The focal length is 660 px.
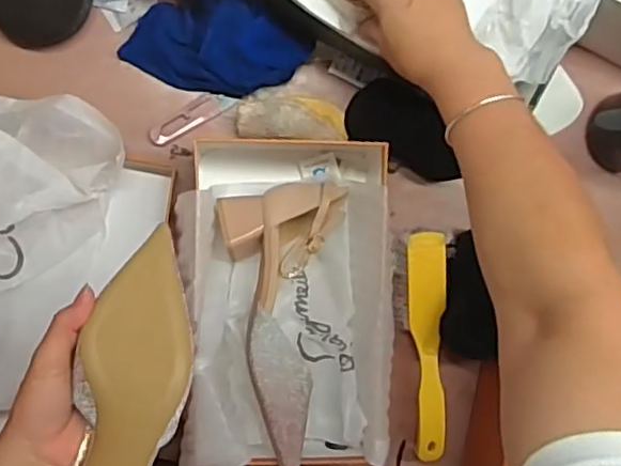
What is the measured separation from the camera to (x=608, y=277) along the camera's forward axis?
375mm

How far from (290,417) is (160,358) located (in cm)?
16.7

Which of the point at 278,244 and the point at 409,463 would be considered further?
the point at 409,463

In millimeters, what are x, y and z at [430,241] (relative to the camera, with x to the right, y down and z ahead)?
(113, 8, 638)

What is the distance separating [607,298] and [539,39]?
1.029 feet

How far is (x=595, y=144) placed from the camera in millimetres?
702

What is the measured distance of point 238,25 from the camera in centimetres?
59.2

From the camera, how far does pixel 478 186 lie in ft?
1.50

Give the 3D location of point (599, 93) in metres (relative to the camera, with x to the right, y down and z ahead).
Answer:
(0.290, -0.140, 0.696)

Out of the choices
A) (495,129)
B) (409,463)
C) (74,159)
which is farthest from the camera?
(409,463)

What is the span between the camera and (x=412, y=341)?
66.0 cm

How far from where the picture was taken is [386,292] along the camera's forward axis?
0.58 meters

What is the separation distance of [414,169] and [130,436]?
1.266 feet

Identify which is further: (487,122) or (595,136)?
(595,136)

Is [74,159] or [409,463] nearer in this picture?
[74,159]

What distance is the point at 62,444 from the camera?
43.0 centimetres

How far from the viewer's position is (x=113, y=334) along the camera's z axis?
1.389ft

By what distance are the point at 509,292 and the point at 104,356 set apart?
0.26 metres

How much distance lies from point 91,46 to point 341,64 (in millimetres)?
236

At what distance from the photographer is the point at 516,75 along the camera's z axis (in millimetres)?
596

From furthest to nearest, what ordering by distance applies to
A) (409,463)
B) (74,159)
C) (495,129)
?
(409,463), (74,159), (495,129)

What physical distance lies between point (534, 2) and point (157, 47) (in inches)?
12.94

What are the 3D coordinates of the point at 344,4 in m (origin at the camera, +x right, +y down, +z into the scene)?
(0.029, -0.196, 0.586)
